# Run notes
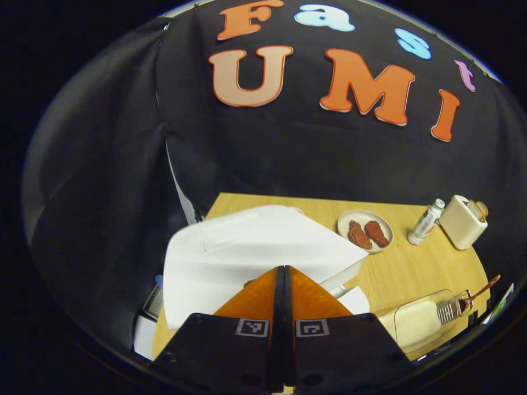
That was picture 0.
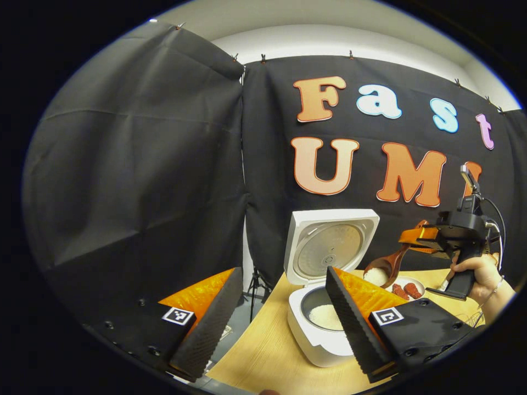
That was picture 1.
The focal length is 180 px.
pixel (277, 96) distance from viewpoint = 848 mm
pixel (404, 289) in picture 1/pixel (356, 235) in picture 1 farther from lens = pixel (404, 289) in picture 1
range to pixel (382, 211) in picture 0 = 572 mm
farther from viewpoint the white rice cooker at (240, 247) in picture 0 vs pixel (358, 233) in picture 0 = pixel (358, 233) in picture 0
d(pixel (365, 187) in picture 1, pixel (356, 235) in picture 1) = 452 mm
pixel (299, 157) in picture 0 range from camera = 657 mm
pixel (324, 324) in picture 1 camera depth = 346 mm
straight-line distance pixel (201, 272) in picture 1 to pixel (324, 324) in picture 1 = 524 mm
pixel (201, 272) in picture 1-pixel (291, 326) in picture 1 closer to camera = pixel (291, 326) in picture 1
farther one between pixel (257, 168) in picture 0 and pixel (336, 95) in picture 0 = pixel (257, 168) in picture 0
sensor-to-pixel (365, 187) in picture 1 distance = 713 mm
